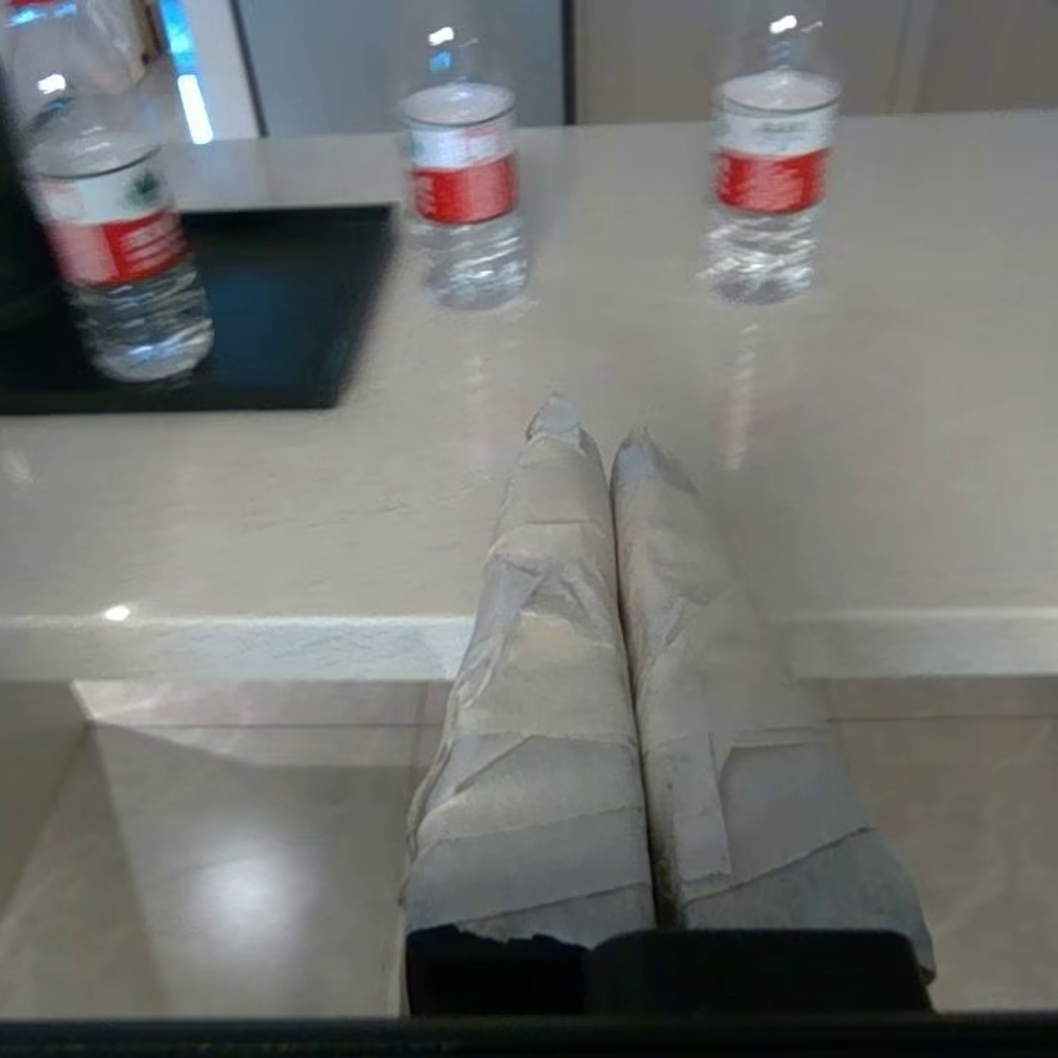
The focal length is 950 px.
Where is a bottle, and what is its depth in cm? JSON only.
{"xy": [85, 127], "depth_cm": 44.9}
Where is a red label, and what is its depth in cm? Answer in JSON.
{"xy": [764, 185], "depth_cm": 52.4}
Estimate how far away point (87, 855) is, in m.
1.26
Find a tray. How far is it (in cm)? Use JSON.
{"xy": [288, 259], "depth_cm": 64.7}
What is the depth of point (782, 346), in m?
0.54
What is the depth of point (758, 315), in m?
0.57
